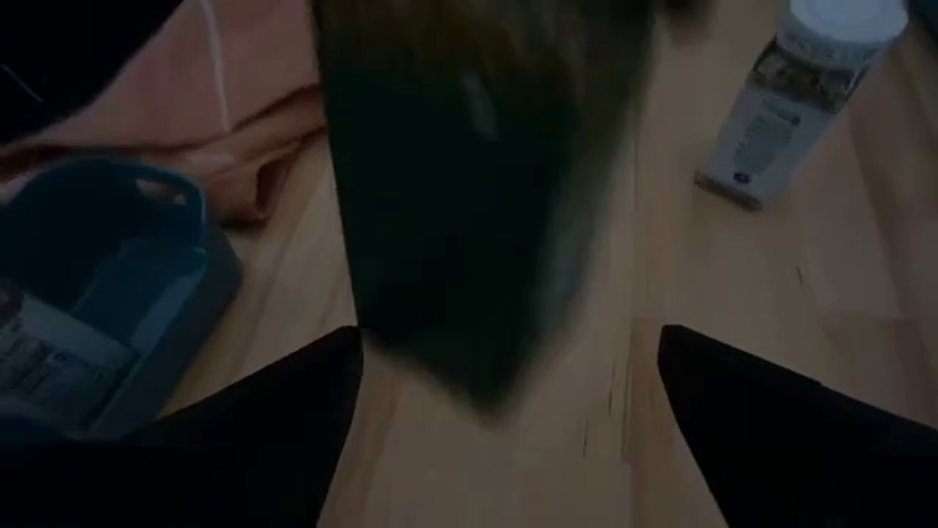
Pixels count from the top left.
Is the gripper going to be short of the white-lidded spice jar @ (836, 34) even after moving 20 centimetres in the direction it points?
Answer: No.
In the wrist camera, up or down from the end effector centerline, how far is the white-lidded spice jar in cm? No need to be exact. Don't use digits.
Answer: Eight centimetres up.
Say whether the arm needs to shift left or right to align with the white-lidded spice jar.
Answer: Right.
